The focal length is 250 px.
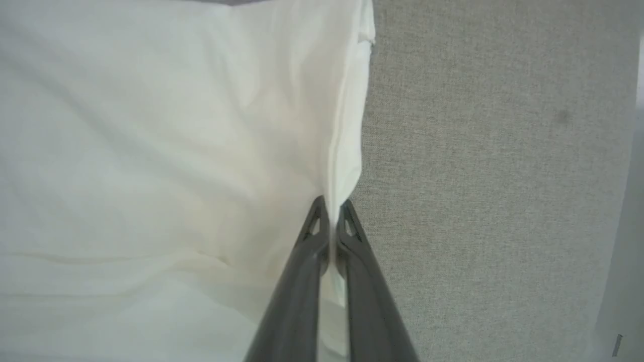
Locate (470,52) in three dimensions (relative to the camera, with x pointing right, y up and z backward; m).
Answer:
(0.090, 0.077, -0.146)

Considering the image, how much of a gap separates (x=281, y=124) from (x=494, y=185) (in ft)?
0.449

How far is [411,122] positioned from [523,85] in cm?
8.1

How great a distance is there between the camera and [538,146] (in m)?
0.156

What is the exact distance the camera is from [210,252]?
5.31 inches

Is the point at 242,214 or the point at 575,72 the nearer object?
the point at 242,214

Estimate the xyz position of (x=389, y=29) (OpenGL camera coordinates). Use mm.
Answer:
(38, 84, -136)

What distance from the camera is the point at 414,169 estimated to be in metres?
0.146

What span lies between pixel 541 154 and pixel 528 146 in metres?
0.011

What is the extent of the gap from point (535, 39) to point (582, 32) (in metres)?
0.043

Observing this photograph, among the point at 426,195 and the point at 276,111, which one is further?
the point at 426,195

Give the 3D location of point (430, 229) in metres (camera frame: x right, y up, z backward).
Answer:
(0.067, -0.030, -0.150)

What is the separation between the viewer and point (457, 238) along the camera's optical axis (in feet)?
0.502

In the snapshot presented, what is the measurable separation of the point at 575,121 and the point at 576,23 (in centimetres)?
6.8

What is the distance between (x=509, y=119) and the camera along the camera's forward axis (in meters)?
0.152

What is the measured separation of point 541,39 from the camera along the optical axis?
0.500 ft

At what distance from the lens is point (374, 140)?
141 mm

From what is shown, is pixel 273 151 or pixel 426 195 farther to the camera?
pixel 426 195

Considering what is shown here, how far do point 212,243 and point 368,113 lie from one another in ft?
0.368

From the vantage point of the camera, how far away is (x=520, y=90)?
152mm

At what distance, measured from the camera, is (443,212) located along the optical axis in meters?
0.151
